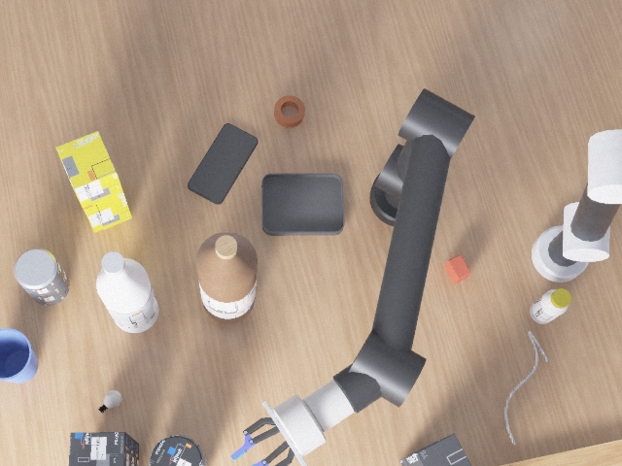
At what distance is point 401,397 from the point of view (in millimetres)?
1325

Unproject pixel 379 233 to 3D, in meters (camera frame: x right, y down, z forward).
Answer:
(0.118, 0.001, 1.655)

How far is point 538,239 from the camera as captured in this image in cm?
163.9

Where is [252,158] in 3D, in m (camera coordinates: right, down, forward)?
(-0.103, -0.130, 1.679)

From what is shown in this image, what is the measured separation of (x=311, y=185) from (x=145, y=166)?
0.290 m

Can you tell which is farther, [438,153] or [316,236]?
[316,236]

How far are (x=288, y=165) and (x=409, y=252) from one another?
394mm

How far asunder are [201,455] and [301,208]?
475 millimetres

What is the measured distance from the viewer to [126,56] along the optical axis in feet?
5.641

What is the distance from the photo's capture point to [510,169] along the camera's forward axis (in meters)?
1.708

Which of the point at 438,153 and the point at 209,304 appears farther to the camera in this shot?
the point at 209,304

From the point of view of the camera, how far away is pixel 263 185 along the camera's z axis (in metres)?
1.662

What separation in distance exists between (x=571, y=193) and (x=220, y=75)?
662 millimetres

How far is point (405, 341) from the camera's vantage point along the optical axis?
4.407 ft

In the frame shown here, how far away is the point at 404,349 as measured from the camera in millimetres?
1342

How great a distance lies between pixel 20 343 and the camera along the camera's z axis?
1.507 meters

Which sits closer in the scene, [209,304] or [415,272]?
[415,272]
